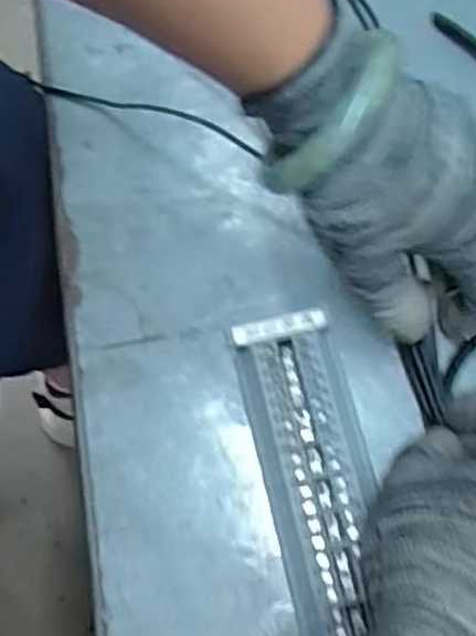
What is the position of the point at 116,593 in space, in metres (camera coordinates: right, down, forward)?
(-0.050, 0.115, 0.324)

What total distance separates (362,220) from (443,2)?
0.23m

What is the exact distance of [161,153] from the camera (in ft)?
1.33

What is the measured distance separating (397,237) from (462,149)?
4.4cm

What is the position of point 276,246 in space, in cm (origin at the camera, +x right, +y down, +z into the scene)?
(2.0, -3.7, 38.0)

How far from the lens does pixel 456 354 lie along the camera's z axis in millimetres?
347

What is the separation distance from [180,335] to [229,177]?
0.09 m

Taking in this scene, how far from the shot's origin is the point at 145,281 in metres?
0.38

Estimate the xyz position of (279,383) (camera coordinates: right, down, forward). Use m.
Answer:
(0.017, 0.026, 0.300)

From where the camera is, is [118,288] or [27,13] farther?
[27,13]

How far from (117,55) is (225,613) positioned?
0.30 metres

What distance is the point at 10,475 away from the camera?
2.558 feet

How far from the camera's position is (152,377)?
0.35 meters

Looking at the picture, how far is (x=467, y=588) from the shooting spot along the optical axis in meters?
0.22

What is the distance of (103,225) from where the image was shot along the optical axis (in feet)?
1.27

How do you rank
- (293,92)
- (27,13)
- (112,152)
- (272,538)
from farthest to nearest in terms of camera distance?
(27,13), (112,152), (272,538), (293,92)

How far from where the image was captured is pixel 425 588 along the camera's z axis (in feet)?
0.72

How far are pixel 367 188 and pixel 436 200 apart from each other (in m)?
0.03

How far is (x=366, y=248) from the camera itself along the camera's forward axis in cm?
28.0

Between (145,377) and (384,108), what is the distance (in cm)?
17.0

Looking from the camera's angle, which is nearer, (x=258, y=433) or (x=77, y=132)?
(x=258, y=433)

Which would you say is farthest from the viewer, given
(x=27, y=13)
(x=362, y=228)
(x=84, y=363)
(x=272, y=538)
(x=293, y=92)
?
(x=27, y=13)

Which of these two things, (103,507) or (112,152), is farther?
(112,152)
